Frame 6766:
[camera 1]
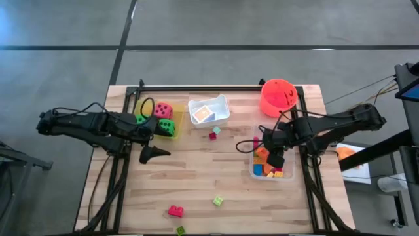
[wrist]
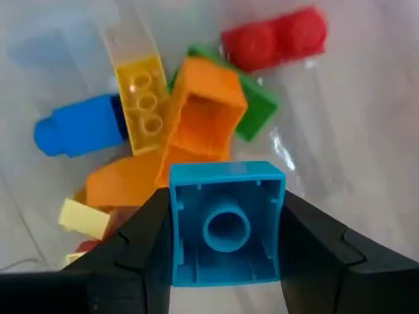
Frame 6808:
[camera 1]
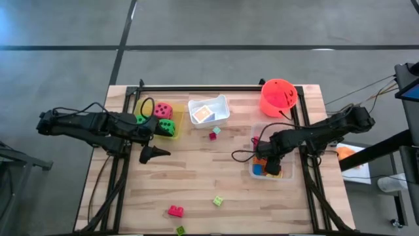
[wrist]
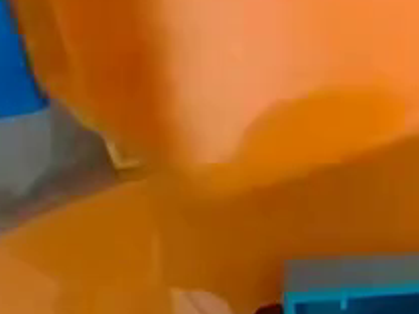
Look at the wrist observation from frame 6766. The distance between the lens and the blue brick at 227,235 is 9.6 centimetres.
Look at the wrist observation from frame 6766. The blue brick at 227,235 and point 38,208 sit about 20.7 centimetres from each other.
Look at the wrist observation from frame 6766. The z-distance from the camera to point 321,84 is 23.8 centimetres.
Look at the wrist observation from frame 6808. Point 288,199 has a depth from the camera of 10.1 centimetres.
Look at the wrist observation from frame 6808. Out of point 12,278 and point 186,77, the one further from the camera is point 12,278.
